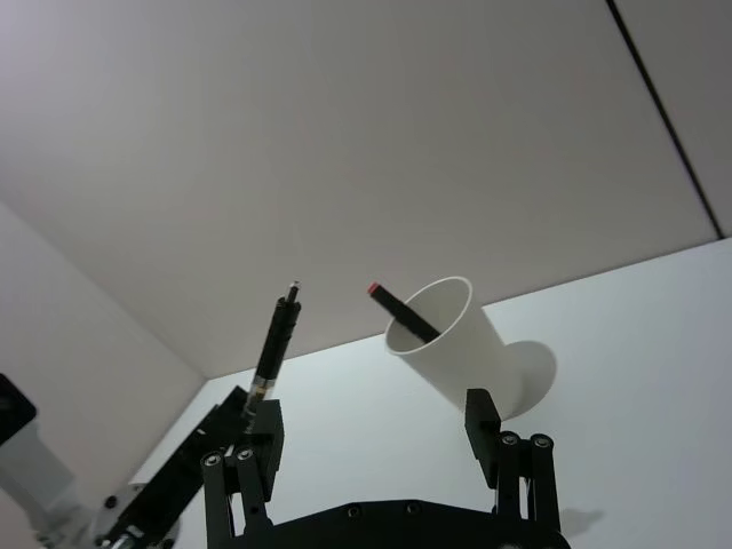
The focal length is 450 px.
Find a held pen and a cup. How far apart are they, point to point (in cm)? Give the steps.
Held pen: pixel (276, 336), depth ≈ 21.7 cm
Cup: pixel (452, 344), depth ≈ 34.7 cm
Gap across the image ≈ 11.3 cm
Depth gap = 34.7 - 21.7 = 13.0 cm
Total distance = sqrt(gap across the image^2 + depth gap^2) = sqrt(11.3^2 + 13.0^2) = 17.2 cm
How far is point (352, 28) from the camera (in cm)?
37.8
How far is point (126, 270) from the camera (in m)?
0.810
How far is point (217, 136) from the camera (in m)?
0.516
